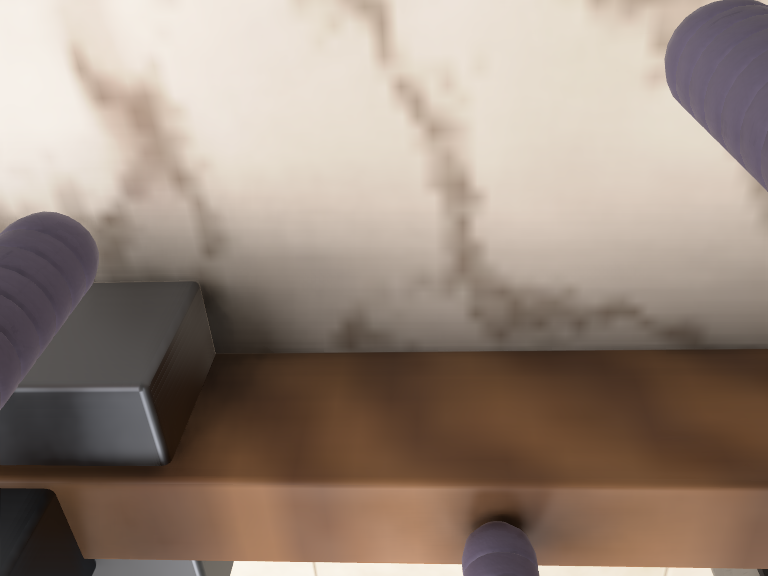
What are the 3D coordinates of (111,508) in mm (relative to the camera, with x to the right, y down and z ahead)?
(-66, 53, 176)

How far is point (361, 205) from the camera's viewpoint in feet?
0.601

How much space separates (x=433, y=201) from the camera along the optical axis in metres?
0.182

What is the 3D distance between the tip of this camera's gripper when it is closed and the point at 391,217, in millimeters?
49

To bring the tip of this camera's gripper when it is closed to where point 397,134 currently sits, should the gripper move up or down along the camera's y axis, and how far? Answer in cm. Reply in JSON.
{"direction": "up", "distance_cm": 4.0}

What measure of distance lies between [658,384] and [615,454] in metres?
0.029

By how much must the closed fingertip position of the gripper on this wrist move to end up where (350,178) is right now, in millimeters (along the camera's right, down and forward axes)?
(-14, -31, 39)

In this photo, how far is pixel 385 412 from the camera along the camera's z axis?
7.29 inches

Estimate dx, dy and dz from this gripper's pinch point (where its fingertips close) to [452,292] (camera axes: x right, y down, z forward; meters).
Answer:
(0.013, -0.002, 0.055)

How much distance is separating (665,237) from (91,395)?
0.143 metres

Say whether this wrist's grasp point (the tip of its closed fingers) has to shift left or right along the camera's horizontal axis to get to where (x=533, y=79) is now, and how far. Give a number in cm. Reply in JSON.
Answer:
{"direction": "right", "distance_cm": 2.8}

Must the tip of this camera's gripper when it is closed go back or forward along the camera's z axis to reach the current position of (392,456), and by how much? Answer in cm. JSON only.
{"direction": "forward", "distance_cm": 3.1}

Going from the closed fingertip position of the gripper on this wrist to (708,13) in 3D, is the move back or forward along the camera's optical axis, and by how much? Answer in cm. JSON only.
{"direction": "back", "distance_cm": 4.0}

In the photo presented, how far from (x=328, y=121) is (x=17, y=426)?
0.335 ft

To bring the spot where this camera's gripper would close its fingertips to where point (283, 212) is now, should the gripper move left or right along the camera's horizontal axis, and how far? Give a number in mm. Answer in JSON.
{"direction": "left", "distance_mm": 32}

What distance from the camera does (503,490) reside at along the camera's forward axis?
164 millimetres

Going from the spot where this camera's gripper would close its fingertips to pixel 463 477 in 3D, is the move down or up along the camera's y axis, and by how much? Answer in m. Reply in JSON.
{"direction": "down", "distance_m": 0.040}

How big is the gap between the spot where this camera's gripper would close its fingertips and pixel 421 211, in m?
0.048

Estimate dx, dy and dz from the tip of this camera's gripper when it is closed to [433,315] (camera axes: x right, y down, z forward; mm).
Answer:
(8, 4, 59)

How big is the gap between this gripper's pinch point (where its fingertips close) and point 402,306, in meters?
0.058
